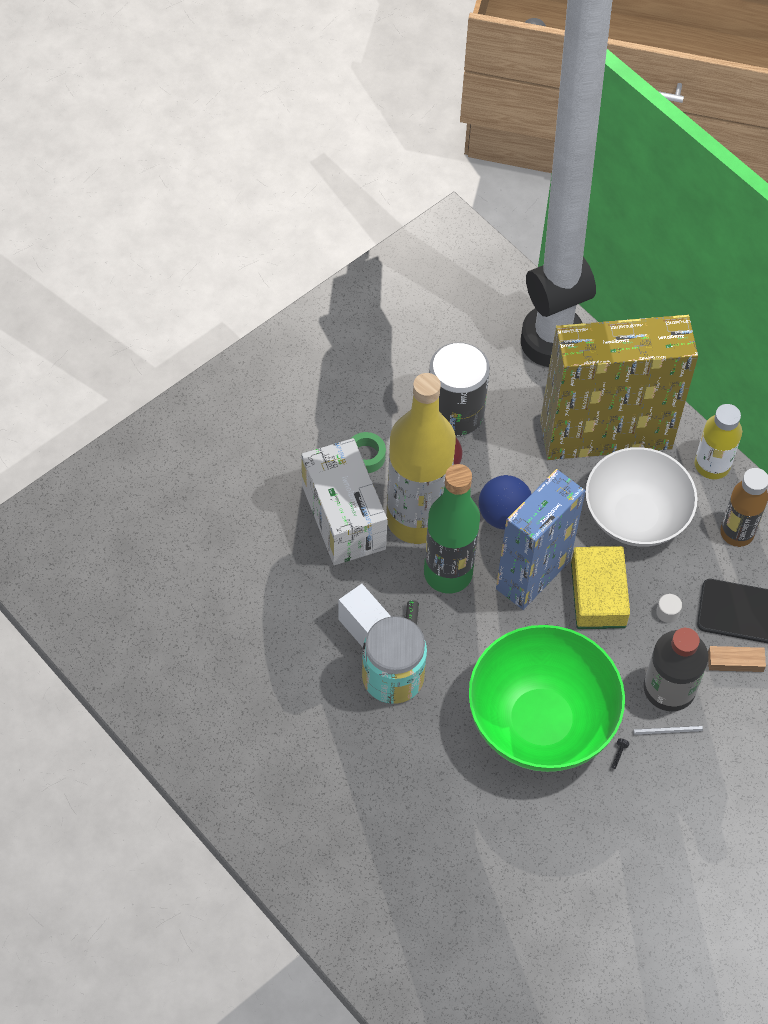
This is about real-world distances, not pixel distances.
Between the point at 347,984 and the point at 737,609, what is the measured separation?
656 millimetres

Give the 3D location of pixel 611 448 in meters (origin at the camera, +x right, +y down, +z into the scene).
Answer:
(0.285, -0.080, 2.591)

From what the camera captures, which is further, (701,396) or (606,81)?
(701,396)

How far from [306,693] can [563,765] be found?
0.32 metres

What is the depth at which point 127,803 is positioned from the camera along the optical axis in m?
3.22

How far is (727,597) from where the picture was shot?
2500 millimetres

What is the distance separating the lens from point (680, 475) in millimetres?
2548

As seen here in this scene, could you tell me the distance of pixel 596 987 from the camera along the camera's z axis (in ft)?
7.44

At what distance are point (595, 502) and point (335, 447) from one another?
1.077 feet

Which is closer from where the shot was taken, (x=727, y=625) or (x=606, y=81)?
(x=727, y=625)

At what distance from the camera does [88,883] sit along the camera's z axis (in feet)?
10.36

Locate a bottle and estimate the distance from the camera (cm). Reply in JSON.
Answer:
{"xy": [719, 442], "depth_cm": 251.8}

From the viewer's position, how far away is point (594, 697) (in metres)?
2.42

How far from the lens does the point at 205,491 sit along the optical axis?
8.415 ft

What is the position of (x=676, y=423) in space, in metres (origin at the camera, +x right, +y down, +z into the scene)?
(0.362, -0.109, 2.555)

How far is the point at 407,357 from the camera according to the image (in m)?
2.67

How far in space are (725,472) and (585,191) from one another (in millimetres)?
417

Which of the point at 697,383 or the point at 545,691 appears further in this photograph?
the point at 697,383
